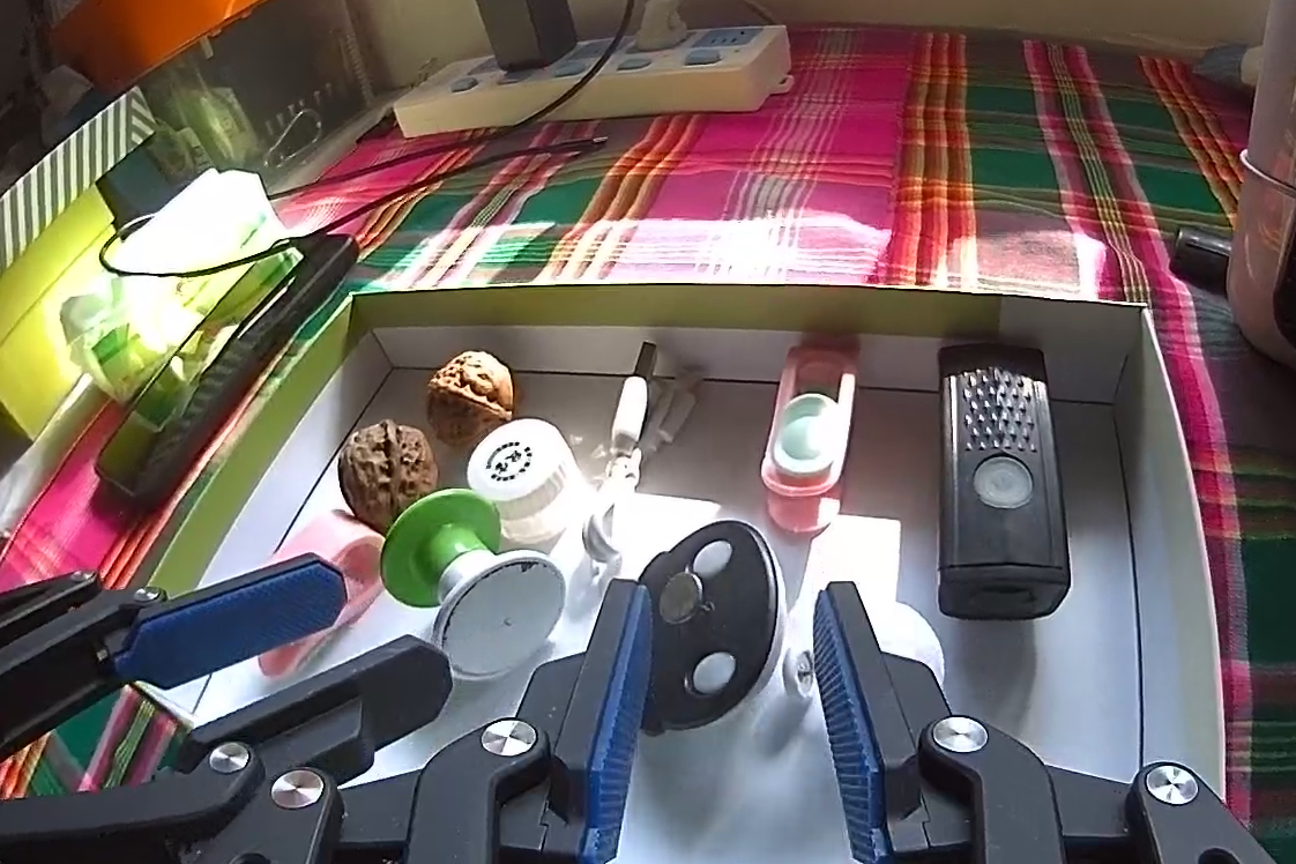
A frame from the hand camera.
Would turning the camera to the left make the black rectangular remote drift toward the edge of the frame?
Yes

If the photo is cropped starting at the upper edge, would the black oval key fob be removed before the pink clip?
No

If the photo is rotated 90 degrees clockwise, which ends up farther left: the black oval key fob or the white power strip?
The black oval key fob

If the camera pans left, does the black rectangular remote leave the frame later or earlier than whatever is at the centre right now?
Earlier

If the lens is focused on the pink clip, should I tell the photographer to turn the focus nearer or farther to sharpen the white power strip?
Farther

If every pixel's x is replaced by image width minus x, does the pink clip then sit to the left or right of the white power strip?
Left

